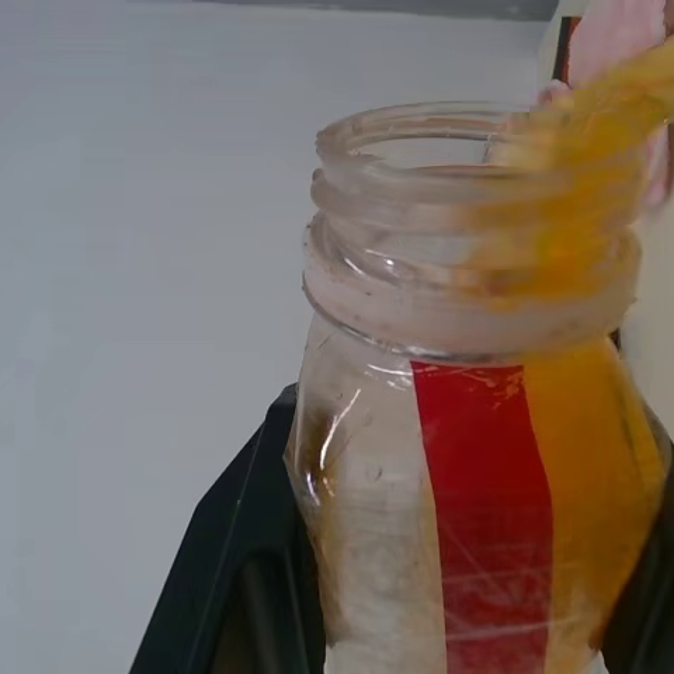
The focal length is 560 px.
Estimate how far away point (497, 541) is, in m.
0.061
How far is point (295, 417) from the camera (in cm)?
7.3
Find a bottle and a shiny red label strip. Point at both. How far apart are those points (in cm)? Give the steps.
Bottle: pixel (420, 386), depth ≈ 6.4 cm
Shiny red label strip: pixel (499, 537), depth ≈ 6.1 cm
Difference in the image plane ≈ 1.8 cm
Depth difference = 6.4 − 6.1 = 0.3 cm
Distance = √(difference in the image plane² + depth difference²) = √(1.8² + 0.3²) = 1.8 cm
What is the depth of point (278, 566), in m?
0.061
